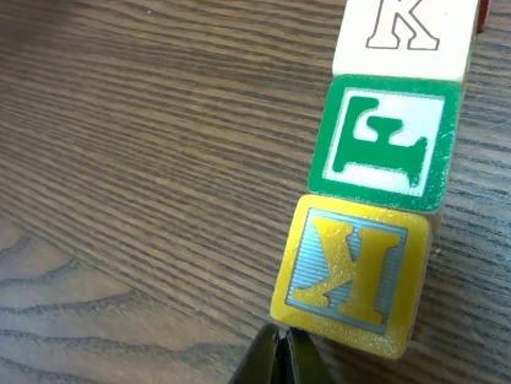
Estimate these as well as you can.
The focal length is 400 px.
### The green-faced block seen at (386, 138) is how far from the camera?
0.088 meters.

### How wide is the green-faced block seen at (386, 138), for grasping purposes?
0.029 meters.

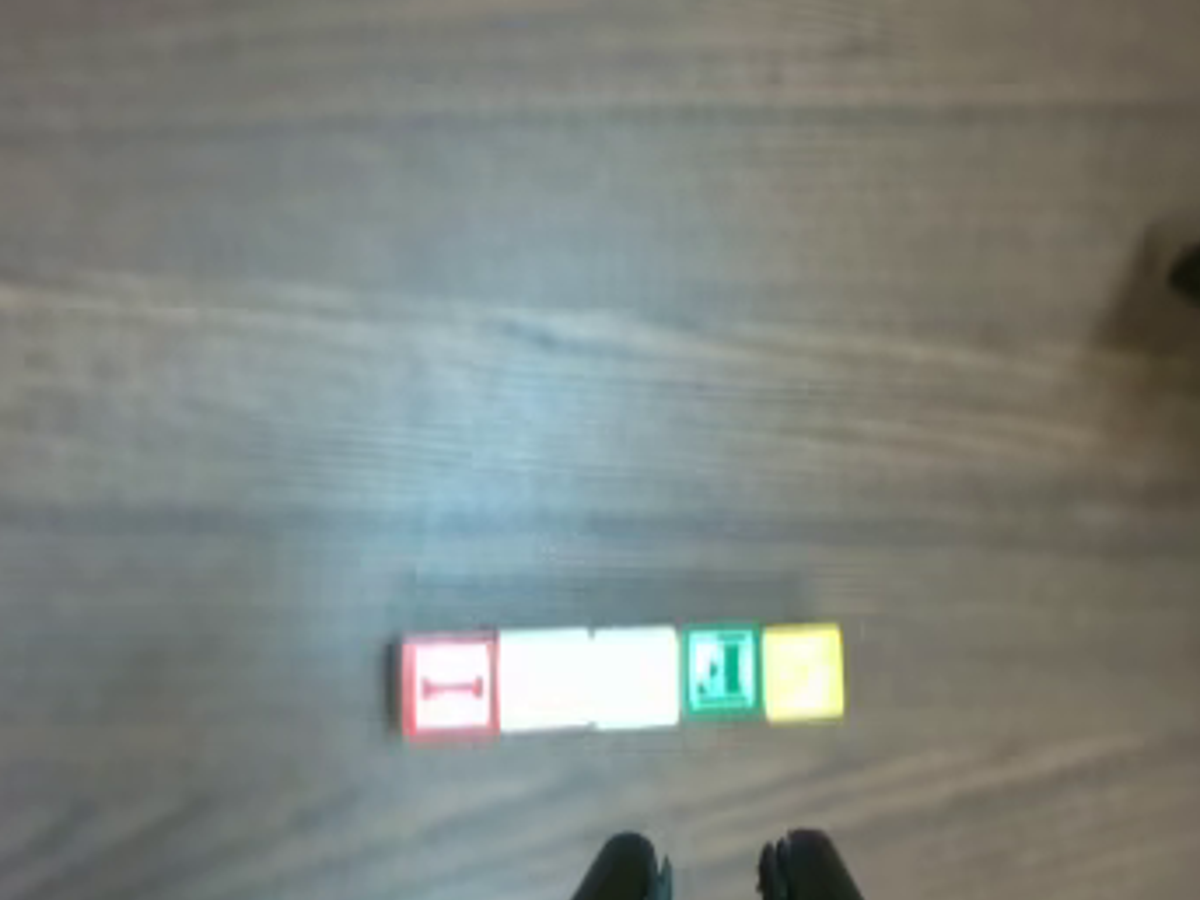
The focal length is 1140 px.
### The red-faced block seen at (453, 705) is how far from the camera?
0.354 meters.

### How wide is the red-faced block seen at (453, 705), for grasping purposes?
0.028 meters.

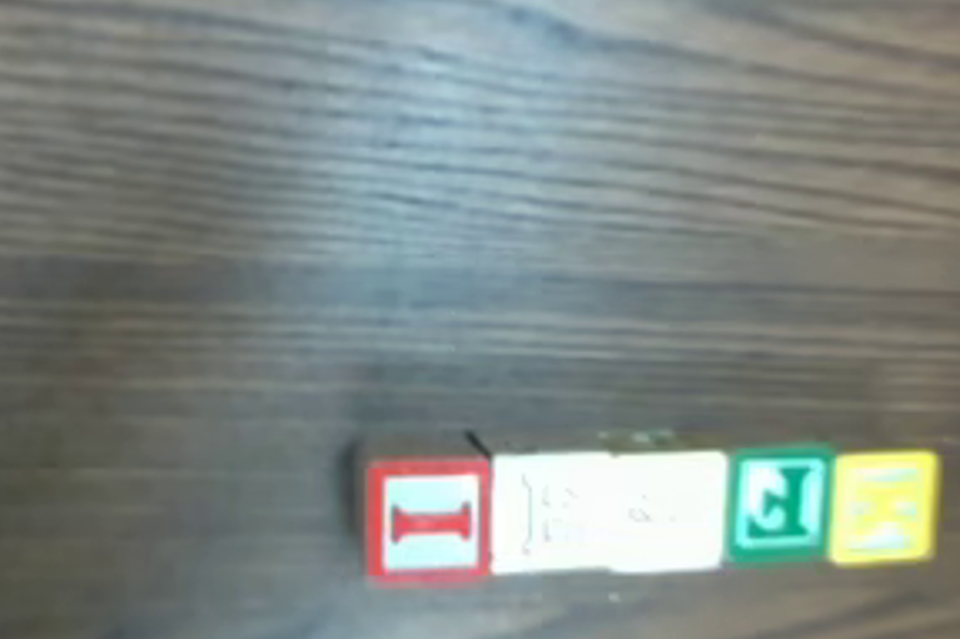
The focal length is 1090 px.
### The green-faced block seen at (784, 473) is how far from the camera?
0.278 meters.

